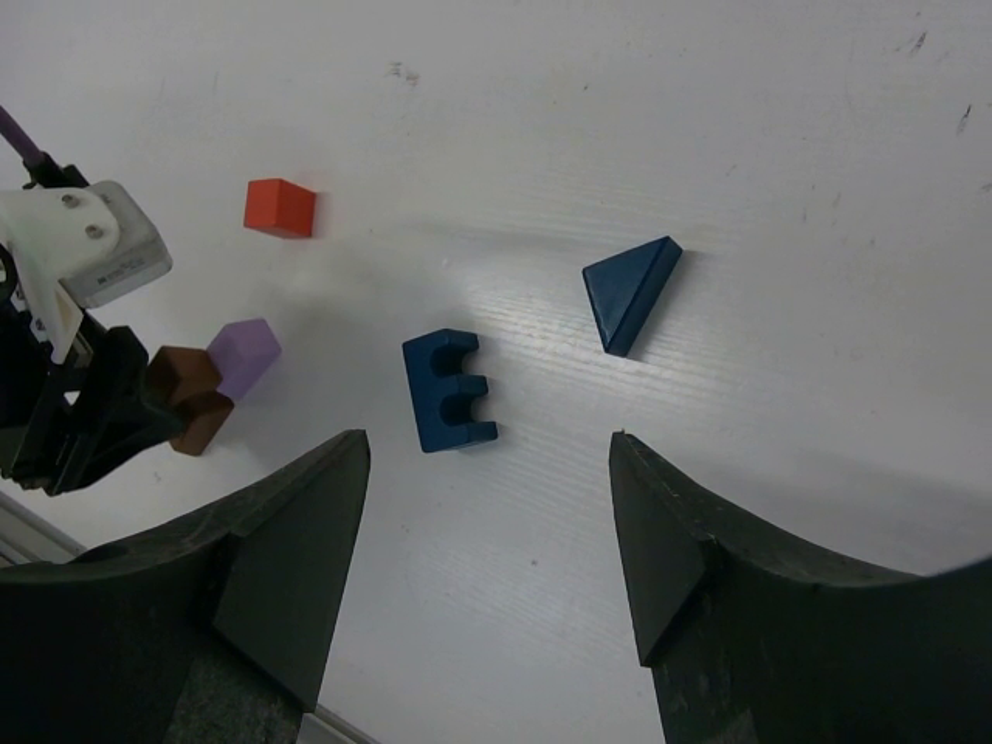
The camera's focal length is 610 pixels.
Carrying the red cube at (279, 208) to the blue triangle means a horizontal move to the right in the frame.
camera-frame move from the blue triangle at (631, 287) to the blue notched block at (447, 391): 84 mm to the left, 46 mm down and 40 mm forward
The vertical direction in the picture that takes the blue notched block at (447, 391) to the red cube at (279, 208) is up.
